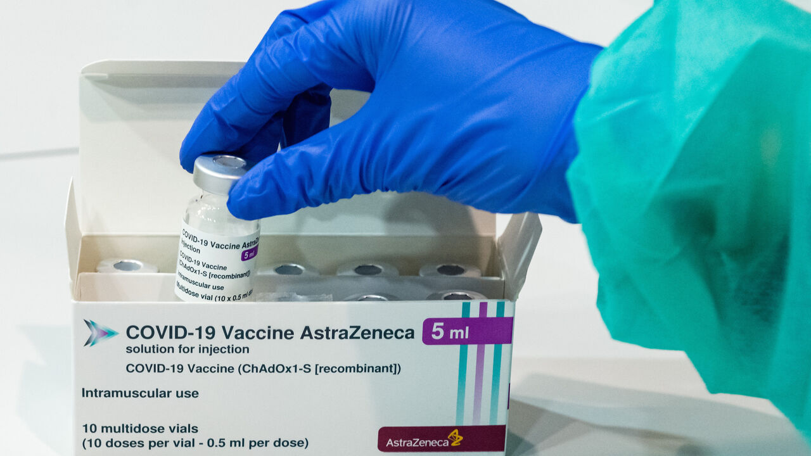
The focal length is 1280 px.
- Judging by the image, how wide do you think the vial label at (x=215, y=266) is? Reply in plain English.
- Around 0.9 inches, I'd say.
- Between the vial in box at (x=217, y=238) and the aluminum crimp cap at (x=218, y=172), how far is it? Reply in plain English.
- I get 0.8 inches.
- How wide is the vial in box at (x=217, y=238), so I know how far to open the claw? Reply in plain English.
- Around 0.9 inches across.
